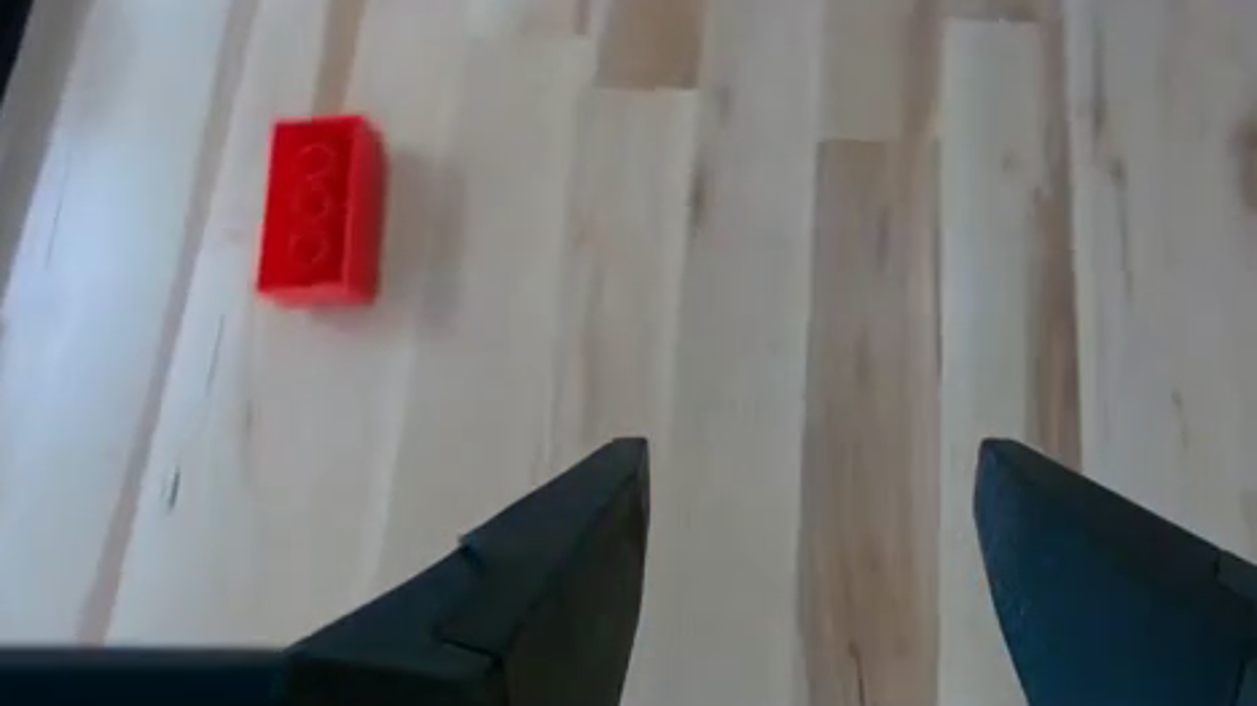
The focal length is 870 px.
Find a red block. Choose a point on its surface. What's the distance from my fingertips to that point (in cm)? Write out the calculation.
Where the fingertips would meet: at (828, 485), depth ≈ 11.0 cm
Red block: at (326, 148), depth ≈ 29.9 cm
Ahead = object depth − fingertip depth = 29.9 − 11.0 = 18.9 cm
Right of the fingertips ≈ -15.6 cm
Down from the fingertips ≈ -8.3 cm
Distance = √(ahead² + right² + down²) = √(18.9² + (-15.6)² + (-8.3)²) = 25.9 cm
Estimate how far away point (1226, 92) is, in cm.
30.6
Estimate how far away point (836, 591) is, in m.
0.271
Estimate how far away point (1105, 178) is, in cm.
30.1
